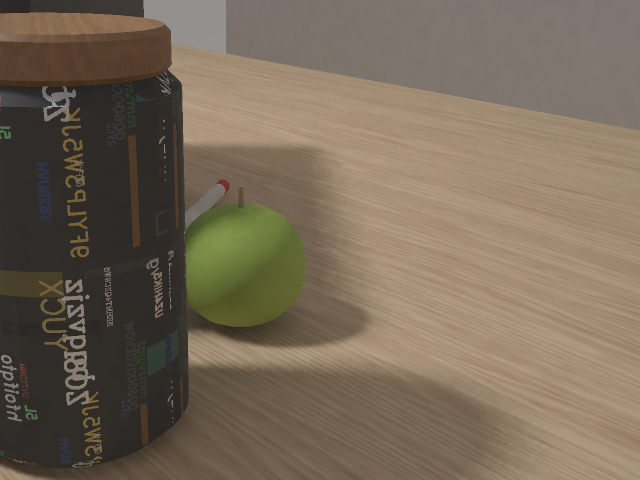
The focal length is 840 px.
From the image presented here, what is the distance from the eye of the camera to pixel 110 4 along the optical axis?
0.497m

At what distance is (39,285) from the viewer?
0.259m

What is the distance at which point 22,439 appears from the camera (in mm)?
279

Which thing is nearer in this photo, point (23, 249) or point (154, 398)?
point (23, 249)

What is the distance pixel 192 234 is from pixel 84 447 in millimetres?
124

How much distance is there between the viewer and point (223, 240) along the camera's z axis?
36.9 cm

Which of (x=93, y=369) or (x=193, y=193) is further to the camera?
(x=193, y=193)

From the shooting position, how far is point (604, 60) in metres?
2.981

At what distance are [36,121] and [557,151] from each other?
1.981 ft

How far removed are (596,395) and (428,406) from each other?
7.3 cm

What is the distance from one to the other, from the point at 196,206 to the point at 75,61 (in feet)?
0.987

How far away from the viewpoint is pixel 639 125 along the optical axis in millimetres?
2900

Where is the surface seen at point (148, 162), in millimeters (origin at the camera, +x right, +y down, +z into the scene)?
(-54, -25, 264)

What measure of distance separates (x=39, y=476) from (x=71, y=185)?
0.343 feet

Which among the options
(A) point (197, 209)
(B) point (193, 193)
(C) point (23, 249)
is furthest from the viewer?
(B) point (193, 193)

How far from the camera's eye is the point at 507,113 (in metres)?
0.930

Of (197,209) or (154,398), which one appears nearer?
(154,398)

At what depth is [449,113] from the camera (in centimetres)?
91.9

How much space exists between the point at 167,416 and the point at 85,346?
0.048 metres

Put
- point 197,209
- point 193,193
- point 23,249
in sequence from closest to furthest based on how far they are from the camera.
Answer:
point 23,249 < point 197,209 < point 193,193

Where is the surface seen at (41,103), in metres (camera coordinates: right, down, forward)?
(-0.080, -0.039, 0.241)

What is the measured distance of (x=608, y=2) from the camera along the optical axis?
2929 mm

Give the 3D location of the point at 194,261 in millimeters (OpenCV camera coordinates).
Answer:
(-56, 10, 373)
